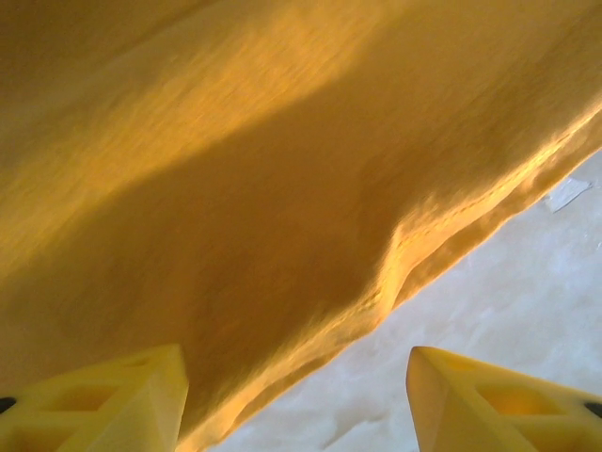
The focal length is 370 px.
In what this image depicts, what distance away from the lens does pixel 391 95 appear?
0.348 feet

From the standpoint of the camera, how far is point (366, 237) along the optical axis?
10.4 centimetres

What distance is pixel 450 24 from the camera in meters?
0.105

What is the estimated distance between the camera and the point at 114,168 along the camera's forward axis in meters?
0.099

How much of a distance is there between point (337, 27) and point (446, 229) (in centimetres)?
6.6

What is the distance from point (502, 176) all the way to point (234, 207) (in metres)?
0.076

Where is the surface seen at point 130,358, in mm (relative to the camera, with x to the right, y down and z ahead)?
(-37, 29, 82)

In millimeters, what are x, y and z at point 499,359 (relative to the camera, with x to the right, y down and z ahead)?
(76, 48, 136)

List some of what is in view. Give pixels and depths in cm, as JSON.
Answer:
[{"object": "hem", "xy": [451, 231], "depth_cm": 11.7}]

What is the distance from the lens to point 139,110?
0.307 feet

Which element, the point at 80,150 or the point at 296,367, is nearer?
the point at 80,150

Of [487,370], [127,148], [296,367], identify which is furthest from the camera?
[296,367]

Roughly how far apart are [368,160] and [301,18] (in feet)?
0.137

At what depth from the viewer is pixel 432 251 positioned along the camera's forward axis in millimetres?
122

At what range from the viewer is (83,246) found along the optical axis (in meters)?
0.107

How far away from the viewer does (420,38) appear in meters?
0.105

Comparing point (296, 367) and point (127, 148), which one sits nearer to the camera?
point (127, 148)

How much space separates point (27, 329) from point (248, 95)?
9.6cm
